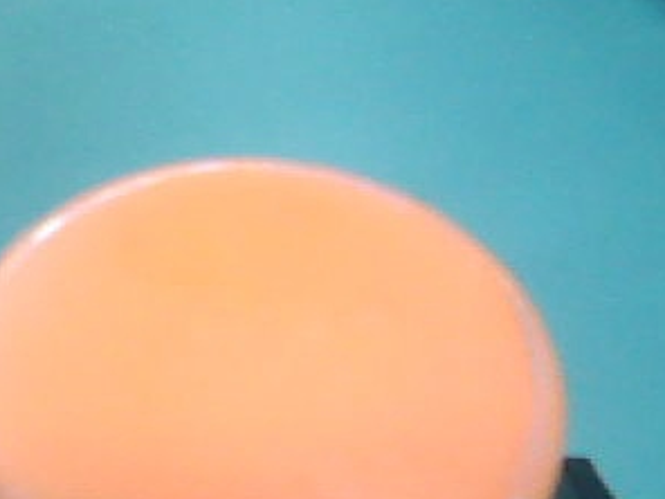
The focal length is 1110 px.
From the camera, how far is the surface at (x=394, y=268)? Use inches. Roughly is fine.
Roughly 4 inches from the viewpoint.
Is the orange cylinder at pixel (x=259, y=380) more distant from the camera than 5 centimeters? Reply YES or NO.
YES
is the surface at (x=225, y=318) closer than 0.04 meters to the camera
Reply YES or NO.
NO
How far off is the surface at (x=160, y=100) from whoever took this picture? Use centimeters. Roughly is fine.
Its depth is about 181 centimeters.
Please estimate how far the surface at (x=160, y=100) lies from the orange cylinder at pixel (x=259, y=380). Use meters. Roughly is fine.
Approximately 1.75 meters.
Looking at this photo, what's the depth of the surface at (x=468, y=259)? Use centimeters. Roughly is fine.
About 11 centimeters from the camera.
